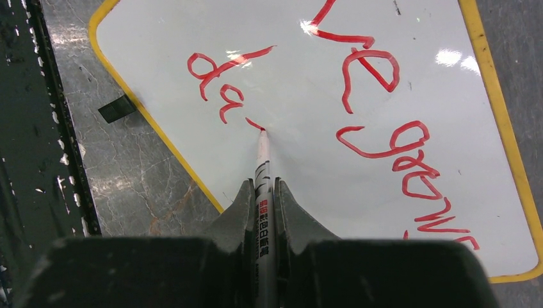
does the camera sit more than 25 cm from the spot at pixel (360,31)
no
the depth at the white marker at pixel (264,174) (centimetres)?
15.1
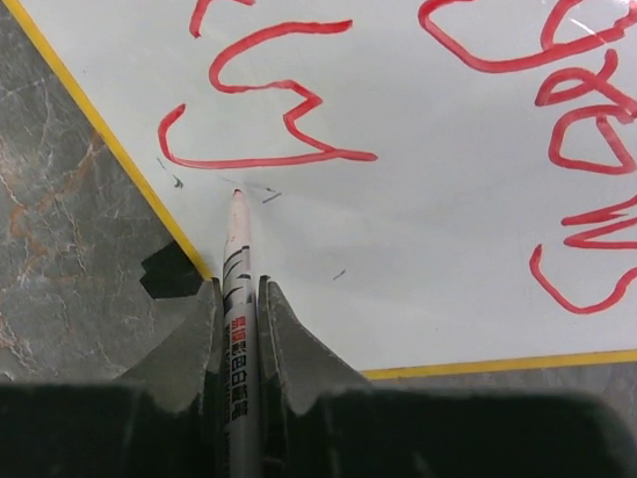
does the camera sit more than 8 cm from the white marker at pixel (238,267)
yes
the depth at the spot at pixel (385,151) (centimetres)?
17.3
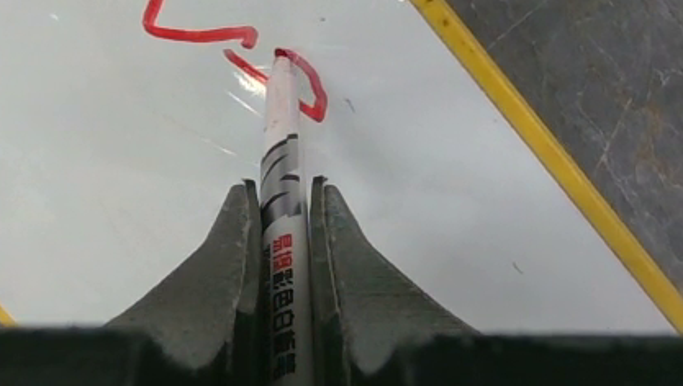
does the camera sit more than 30 cm from the marker at pixel (277,126)
no
the depth at the spot at pixel (597,306) (centimetres)?
19.3
